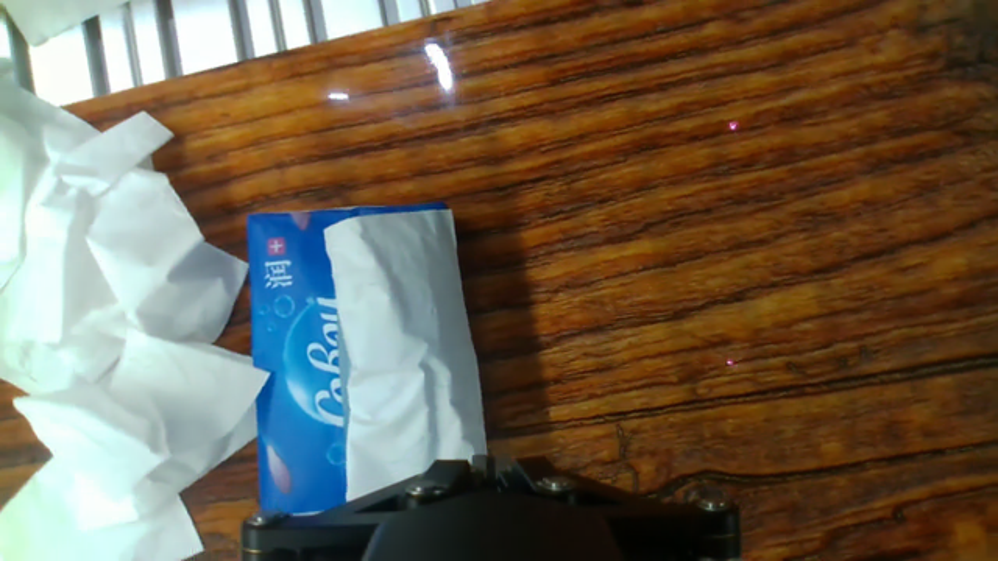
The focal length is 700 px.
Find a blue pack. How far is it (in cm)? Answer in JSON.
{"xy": [292, 290], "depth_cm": 32.4}
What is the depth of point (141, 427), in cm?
30.5
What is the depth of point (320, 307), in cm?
32.2
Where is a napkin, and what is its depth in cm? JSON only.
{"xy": [407, 351], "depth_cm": 30.7}
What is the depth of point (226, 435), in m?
0.315
